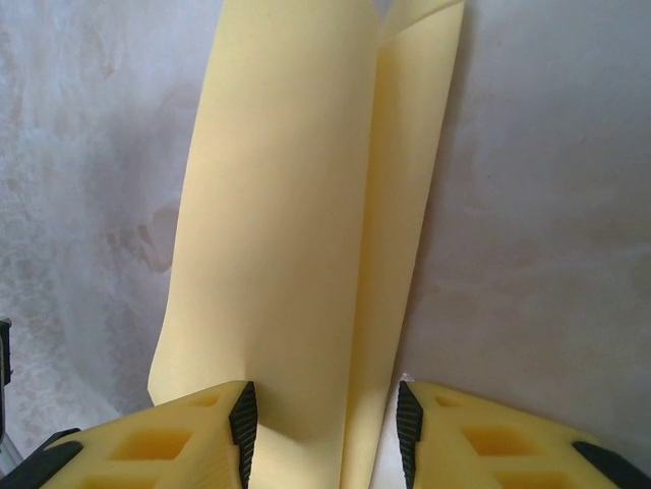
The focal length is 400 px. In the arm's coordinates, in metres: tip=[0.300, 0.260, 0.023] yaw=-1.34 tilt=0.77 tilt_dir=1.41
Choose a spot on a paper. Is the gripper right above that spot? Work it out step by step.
Paper: pixel (262, 289)
Going straight down, the gripper lands at: (336, 395)
Gap right in the picture ≈ -0.020 m
Gap up in the picture ≈ 0.024 m
Picture right, in the arm's axes = (cos(yaw), sin(yaw)) = (cos(-1.34), sin(-1.34)) = (0.229, -0.973)
Picture up, in the arm's axes = (-sin(yaw), cos(yaw)) = (0.973, 0.229)
Move = gap right × picture right + gap up × picture up = -0.020 × (0.229, -0.973) + 0.024 × (0.973, 0.229) = (0.019, 0.025) m
Target = tip + move = (0.300, 0.260) + (0.019, 0.025) = (0.319, 0.285) m
Length of the move = √(0.019² + 0.025²) = 0.031 m
Lined up (within 0.02 m)? 0.031 ≥ 0.02, so no
